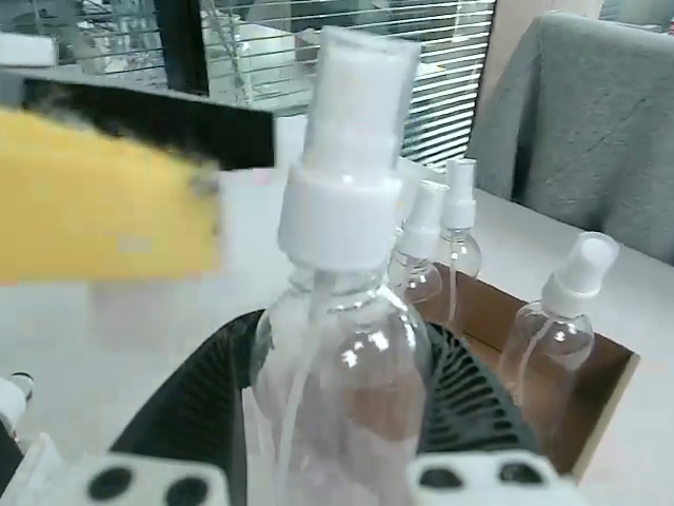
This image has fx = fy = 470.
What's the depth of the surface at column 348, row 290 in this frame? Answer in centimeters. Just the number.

10.1

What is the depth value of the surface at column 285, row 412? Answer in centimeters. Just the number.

10.9

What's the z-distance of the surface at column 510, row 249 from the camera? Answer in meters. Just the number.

0.538

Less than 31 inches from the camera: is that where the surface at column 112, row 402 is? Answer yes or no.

Yes.

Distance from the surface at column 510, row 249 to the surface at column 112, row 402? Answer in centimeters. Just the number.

41.9

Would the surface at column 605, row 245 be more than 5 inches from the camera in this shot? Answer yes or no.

Yes.

